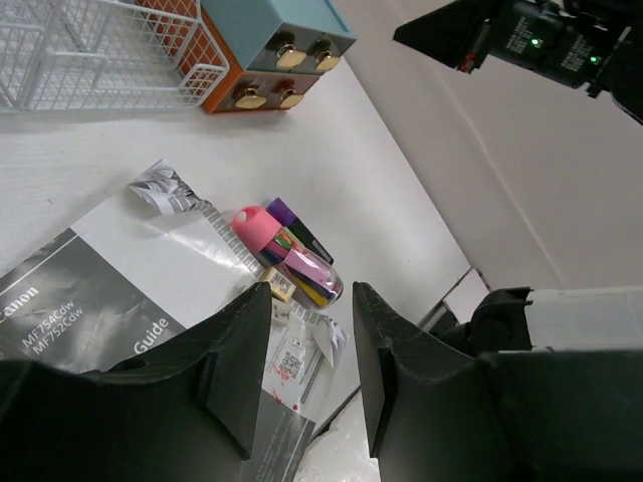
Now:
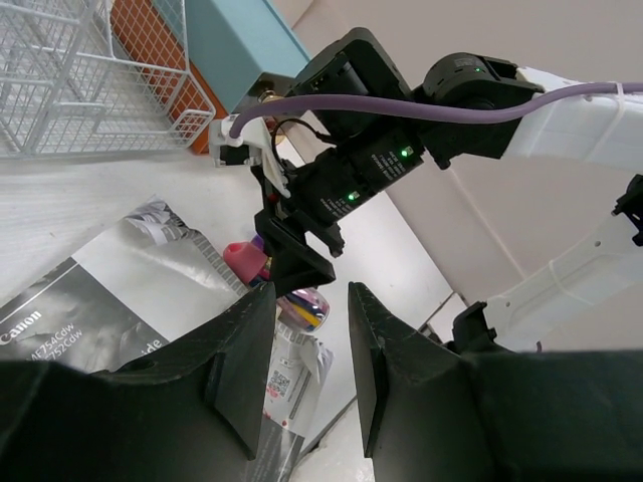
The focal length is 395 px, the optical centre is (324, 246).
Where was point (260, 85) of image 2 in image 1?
[279, 38]
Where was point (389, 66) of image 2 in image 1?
moved
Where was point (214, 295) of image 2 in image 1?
[224, 271]
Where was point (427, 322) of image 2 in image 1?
[443, 299]
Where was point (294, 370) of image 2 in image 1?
[307, 351]
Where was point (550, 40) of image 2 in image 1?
out of view
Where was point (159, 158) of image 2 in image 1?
[167, 117]
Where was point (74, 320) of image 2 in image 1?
[74, 298]
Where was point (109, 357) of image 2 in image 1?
[111, 338]
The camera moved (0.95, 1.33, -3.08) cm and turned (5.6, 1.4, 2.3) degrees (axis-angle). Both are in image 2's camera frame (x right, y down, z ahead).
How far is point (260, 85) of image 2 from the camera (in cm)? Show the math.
In image 1: (279, 38)
Lens distortion: small
Without the rotation = (279, 38) rotated by (-5.6, -1.4, -2.3) degrees = (264, 86)
Disparity in x = 264 - 260 = 4 px, too small to triangulate
Depth: about 45.2 cm
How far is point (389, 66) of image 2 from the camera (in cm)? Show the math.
In image 1: it moved, so can't triangulate
Depth: about 28.0 cm
